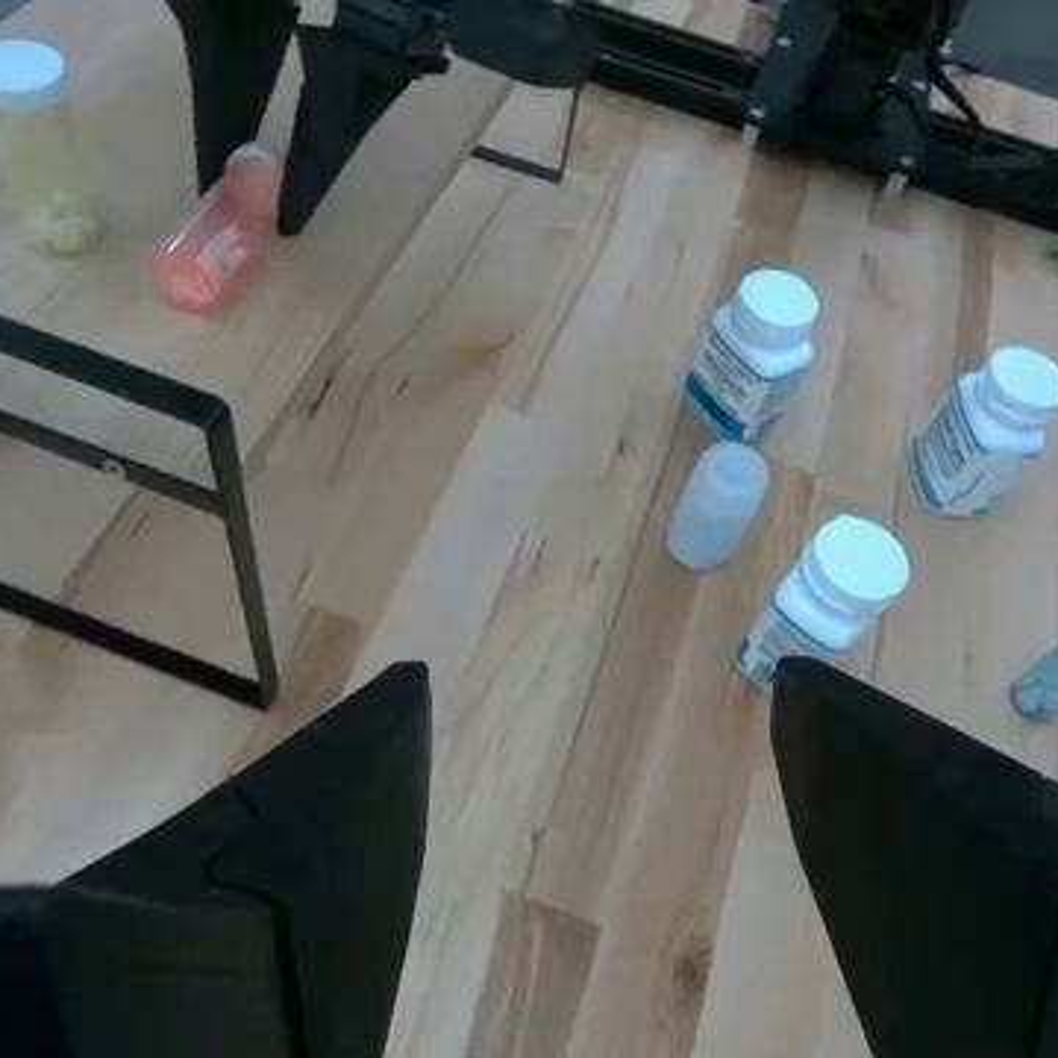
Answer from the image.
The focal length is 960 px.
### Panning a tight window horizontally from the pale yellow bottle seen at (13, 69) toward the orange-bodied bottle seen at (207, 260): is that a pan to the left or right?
Right.

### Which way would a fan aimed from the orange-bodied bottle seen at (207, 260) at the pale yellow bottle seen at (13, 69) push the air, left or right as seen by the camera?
Left.

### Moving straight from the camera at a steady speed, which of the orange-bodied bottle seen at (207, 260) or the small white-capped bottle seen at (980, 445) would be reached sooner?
The orange-bodied bottle.

